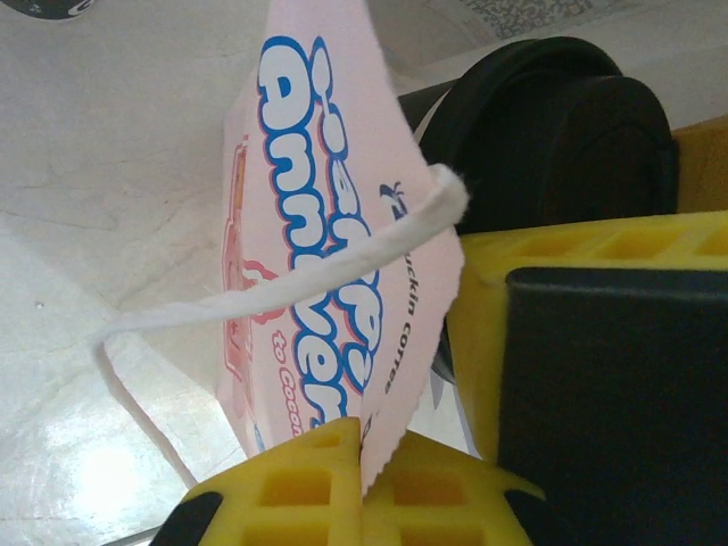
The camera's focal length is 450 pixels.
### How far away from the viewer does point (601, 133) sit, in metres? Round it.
0.09

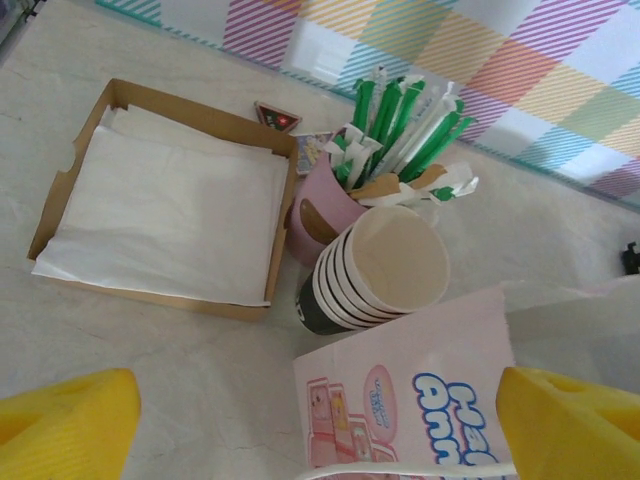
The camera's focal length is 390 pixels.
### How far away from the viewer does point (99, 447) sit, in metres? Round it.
0.08

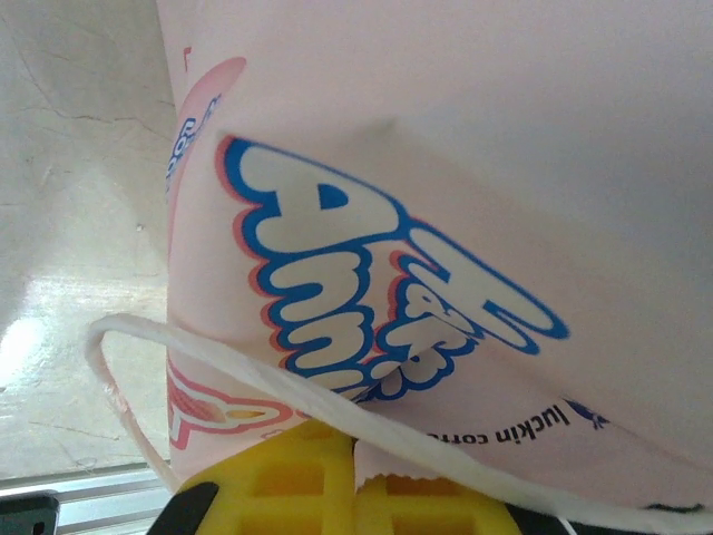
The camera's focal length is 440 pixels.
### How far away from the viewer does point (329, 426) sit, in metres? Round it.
0.08

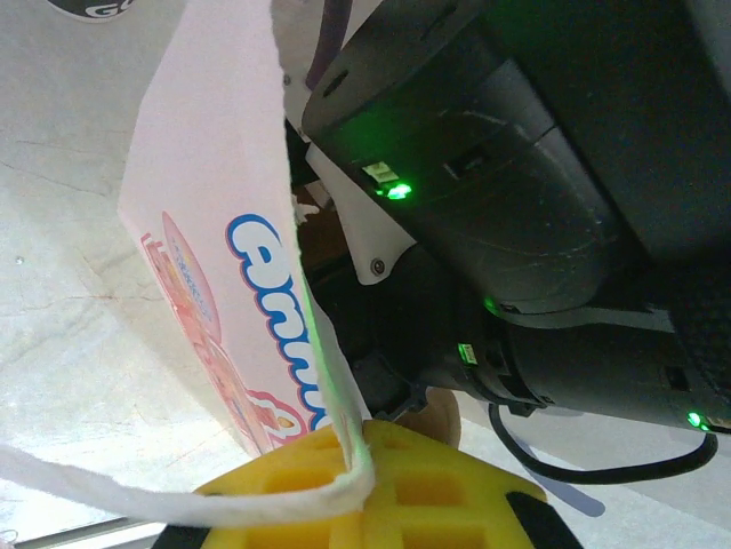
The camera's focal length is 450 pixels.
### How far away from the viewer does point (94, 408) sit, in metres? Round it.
0.29

